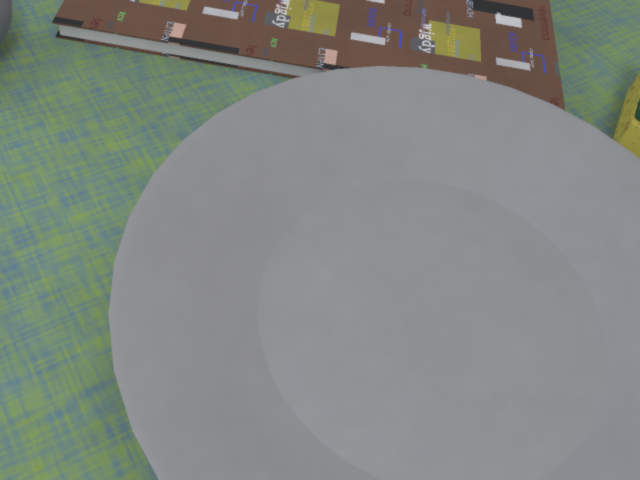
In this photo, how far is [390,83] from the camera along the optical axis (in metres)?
0.31

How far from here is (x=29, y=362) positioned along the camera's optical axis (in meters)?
0.24

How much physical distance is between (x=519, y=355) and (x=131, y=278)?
0.14 metres

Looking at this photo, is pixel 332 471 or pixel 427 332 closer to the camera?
pixel 332 471

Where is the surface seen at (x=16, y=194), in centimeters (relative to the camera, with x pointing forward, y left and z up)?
(27.6, 12.2, 1.8)

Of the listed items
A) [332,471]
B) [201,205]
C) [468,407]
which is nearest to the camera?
[332,471]

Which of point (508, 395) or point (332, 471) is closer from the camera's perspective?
point (332, 471)

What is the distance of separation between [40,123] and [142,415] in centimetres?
15.5

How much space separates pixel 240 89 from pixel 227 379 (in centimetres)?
15.2

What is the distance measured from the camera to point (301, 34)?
0.34 metres

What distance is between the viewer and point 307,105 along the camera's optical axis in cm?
29.8

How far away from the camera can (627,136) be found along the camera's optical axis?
12.49 inches

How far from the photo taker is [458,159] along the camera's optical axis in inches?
12.08

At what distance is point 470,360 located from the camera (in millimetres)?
254

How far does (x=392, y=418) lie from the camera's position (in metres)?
0.24

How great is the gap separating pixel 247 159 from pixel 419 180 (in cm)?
7.6

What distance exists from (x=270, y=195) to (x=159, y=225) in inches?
1.98

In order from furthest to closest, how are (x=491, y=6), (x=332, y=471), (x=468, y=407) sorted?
(x=491, y=6)
(x=468, y=407)
(x=332, y=471)

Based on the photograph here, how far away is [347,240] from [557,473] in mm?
114

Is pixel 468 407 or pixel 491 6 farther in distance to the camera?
pixel 491 6

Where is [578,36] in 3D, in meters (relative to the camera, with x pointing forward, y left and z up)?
(0.386, -0.144, 0.114)

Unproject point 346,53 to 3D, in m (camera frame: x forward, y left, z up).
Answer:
(0.338, -0.013, 0.091)

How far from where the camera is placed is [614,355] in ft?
0.86
